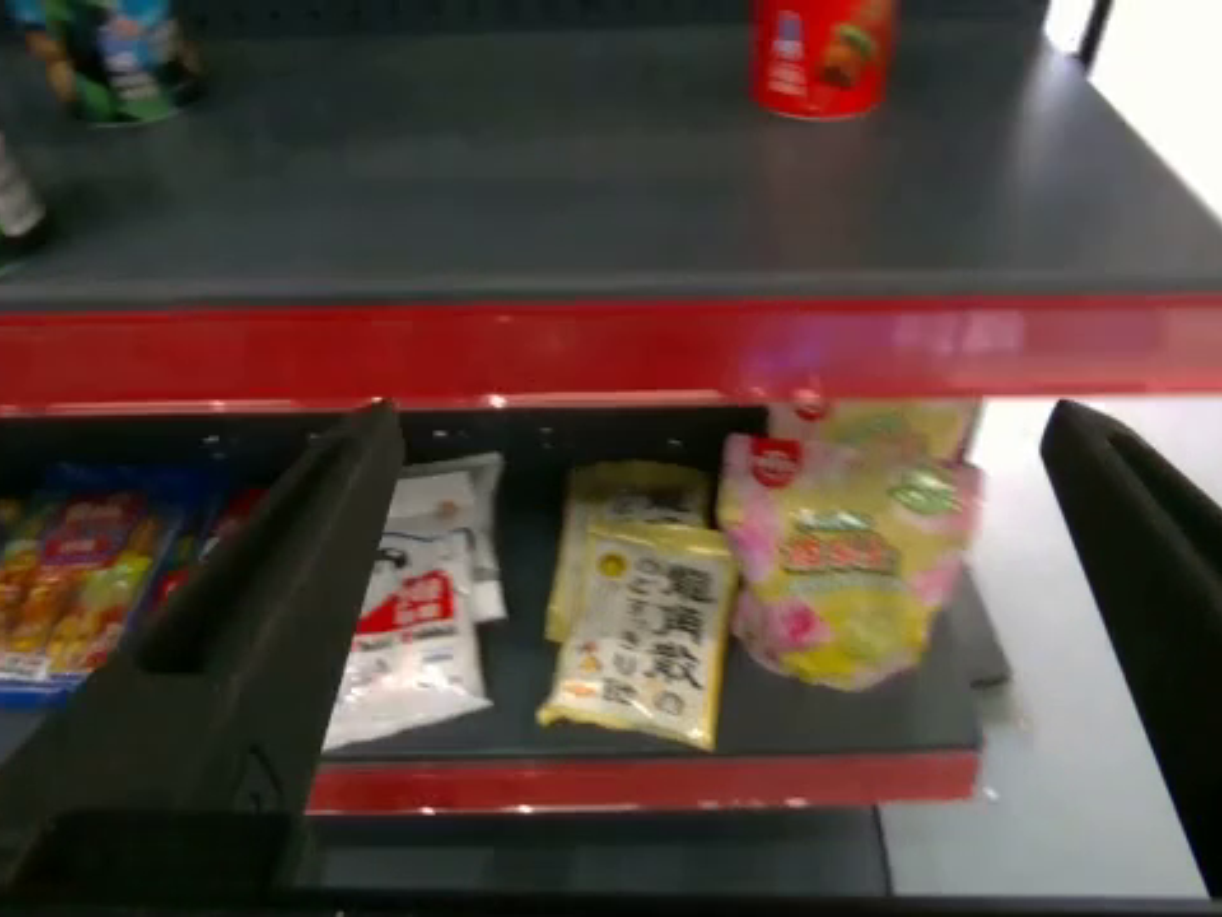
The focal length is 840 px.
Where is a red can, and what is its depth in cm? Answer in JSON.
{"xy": [826, 52], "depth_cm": 39.4}
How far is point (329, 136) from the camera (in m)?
0.426
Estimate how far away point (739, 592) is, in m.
0.723
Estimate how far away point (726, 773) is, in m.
0.642
